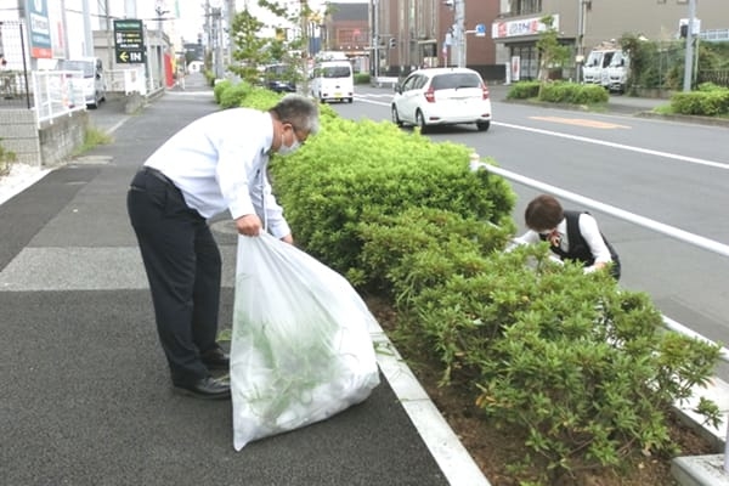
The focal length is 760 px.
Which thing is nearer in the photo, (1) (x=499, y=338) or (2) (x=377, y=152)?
(1) (x=499, y=338)

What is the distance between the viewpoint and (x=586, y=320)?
10.1 ft

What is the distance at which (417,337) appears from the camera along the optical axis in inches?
148

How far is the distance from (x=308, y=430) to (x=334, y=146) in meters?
3.62

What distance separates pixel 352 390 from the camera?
11.4 ft

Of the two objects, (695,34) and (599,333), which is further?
(695,34)

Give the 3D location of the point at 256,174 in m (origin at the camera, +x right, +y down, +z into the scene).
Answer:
(-0.50, -0.32, 3.55)

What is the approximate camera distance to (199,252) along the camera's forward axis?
12.3 feet

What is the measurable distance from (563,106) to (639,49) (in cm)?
868

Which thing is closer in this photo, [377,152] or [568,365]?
[568,365]

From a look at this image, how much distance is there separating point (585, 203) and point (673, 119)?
21043 millimetres

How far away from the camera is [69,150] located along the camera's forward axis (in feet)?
45.4

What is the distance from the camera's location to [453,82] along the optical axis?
1973 centimetres

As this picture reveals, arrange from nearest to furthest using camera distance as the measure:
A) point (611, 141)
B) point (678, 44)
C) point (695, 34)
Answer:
point (611, 141), point (695, 34), point (678, 44)

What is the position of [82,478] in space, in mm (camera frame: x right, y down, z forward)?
(-1098, 914, 2969)

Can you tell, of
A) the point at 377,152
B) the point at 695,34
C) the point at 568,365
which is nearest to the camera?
the point at 568,365

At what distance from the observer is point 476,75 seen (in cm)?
1995

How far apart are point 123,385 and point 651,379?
2.52 metres

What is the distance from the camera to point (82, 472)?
301 centimetres

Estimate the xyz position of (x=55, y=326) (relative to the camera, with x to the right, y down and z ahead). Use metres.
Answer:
(-1.93, 0.52, 4.77)

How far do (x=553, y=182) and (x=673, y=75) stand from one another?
25244mm

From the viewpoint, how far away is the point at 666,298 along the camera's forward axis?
5715mm

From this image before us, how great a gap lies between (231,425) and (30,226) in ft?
17.1
